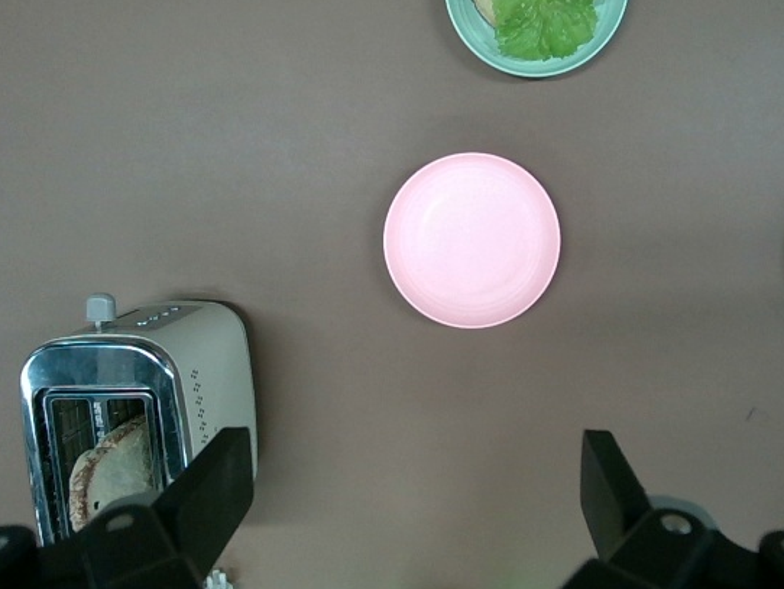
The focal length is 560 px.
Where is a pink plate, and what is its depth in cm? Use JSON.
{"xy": [470, 235], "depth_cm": 65.3}
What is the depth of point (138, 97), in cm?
64.7
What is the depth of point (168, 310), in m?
0.619
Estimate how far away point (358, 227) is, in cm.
66.1
